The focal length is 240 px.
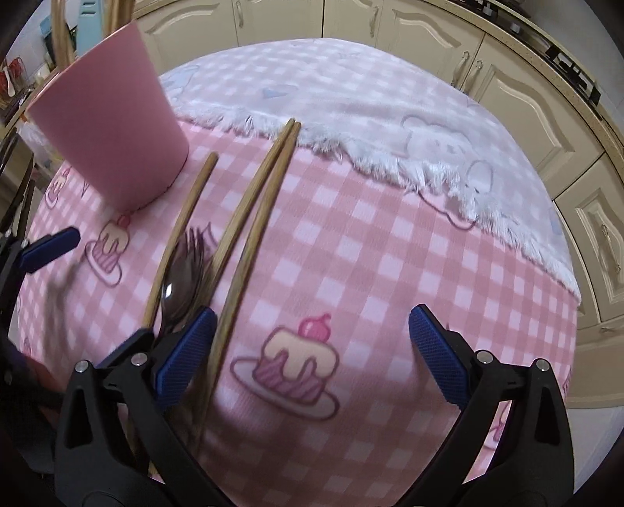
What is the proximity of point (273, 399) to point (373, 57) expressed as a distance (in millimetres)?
320

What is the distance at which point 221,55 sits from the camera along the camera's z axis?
21.8cm

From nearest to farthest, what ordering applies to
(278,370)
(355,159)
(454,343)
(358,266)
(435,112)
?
1. (454,343)
2. (278,370)
3. (358,266)
4. (355,159)
5. (435,112)

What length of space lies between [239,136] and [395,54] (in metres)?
0.829

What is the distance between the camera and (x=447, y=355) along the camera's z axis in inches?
2.84

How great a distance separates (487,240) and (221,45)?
1179 mm

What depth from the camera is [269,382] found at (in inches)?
3.88

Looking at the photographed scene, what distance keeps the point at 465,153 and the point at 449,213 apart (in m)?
0.061

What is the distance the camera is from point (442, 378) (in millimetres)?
73

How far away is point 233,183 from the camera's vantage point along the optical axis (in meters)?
0.140

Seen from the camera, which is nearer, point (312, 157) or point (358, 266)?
point (358, 266)

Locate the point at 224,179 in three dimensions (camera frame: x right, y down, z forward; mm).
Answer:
(-56, -38, 141)

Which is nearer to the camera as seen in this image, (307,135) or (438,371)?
(438,371)

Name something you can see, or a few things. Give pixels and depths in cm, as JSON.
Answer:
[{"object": "spoon", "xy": [183, 273], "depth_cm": 10.6}]

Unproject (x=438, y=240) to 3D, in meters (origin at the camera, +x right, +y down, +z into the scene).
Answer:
(0.073, 0.000, 0.129)

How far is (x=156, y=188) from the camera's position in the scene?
0.431ft

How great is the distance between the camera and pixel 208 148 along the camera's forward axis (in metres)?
0.152

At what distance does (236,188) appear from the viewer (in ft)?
0.455
